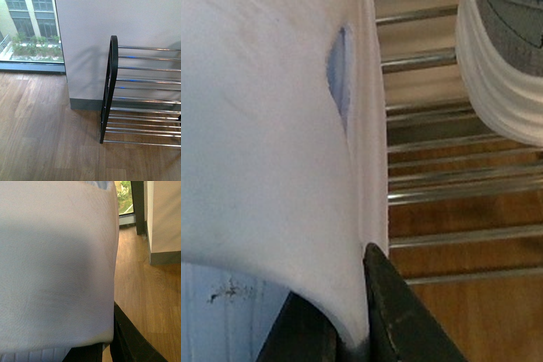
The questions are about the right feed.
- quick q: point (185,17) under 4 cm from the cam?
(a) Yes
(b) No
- b
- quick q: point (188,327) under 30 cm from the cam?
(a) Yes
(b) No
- a
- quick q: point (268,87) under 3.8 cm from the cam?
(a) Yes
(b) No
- b
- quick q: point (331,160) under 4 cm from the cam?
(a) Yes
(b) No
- b
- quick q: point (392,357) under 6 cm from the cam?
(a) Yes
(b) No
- b
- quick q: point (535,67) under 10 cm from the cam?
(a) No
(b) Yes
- a
